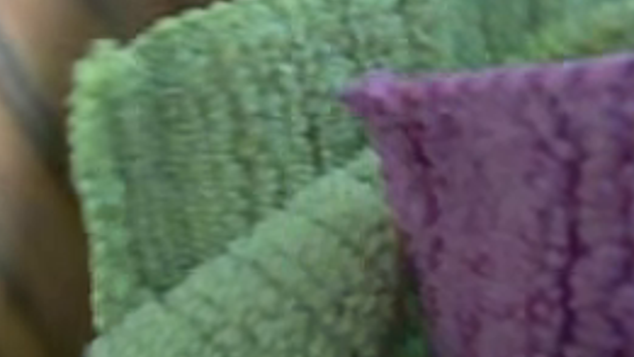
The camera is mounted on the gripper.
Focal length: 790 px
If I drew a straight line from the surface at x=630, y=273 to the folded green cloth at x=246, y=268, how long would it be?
About 43 mm
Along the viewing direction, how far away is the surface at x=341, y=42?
About 104 mm
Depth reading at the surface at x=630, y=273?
About 97 mm
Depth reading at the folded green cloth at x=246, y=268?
About 93 mm
